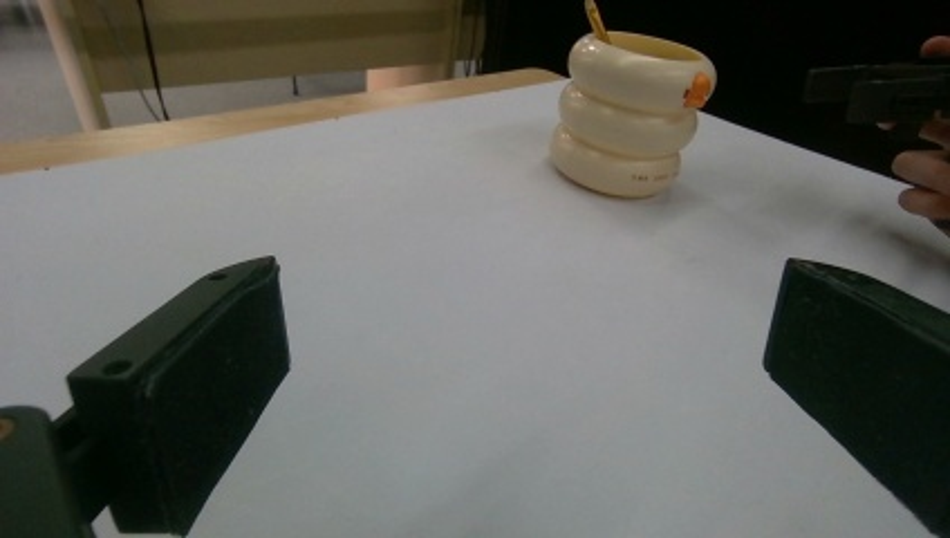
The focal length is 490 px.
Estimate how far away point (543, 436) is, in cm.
19.3
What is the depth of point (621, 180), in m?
0.350
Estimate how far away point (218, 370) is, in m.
0.071
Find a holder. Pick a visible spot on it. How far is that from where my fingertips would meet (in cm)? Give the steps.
Where the fingertips would meet: at (518, 277), depth: about 11.2 cm
Holder: at (628, 115), depth: about 32.8 cm
Forward = object depth - fingertip depth = 32.8 - 11.2 = 21.6 cm
Right of the fingertips: about 9.4 cm
Down from the fingertips: about -10.6 cm
Straight-line distance = sqrt(forward^2 + right^2 + down^2) = sqrt(21.6^2 + 9.4^2 + (-10.6)^2) = 25.8 cm
